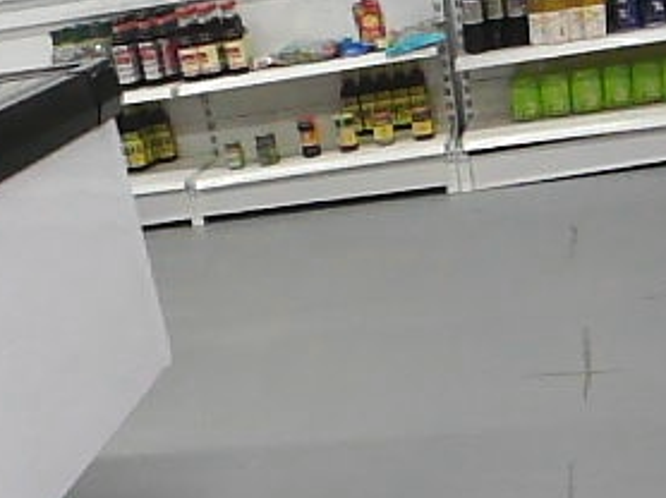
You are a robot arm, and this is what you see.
the point at (x=144, y=326) depth from viewpoint	1.9 metres.
farthest of the point at (x=367, y=465) and the point at (x=360, y=144)	The point at (x=360, y=144).
measured depth of the point at (x=372, y=274)	3.3 metres.
the point at (x=458, y=341) distance to camera	2.7 metres.
the point at (x=382, y=82) depth estimate	4.2 metres.
the point at (x=216, y=386) observed depth	2.7 metres.
